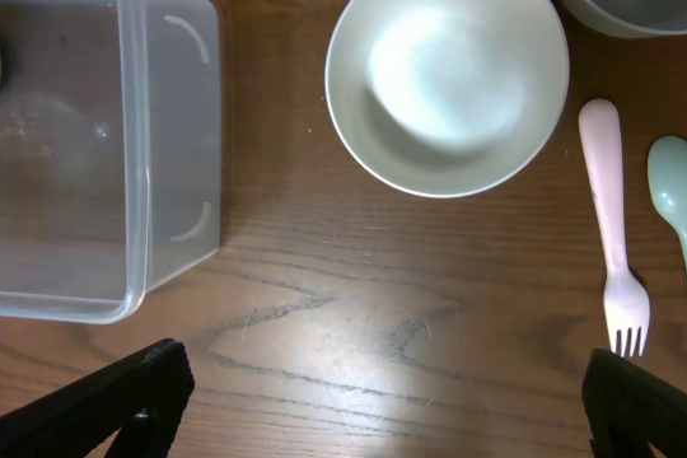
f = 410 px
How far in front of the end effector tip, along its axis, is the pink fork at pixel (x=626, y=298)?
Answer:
5.4 inches
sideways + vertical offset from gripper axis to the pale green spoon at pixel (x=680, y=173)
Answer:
6.6 inches to the right / 0.1 inches up
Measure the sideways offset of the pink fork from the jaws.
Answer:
5.8 inches to the right
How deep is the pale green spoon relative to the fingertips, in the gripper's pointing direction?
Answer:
6.0 inches
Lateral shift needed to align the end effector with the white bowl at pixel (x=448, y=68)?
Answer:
1.5 inches to the right
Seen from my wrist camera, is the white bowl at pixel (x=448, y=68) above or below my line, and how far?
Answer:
2.2 inches up
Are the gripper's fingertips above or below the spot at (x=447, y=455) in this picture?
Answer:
above
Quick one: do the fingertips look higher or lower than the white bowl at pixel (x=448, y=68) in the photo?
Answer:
lower
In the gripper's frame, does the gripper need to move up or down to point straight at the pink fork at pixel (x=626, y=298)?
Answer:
down
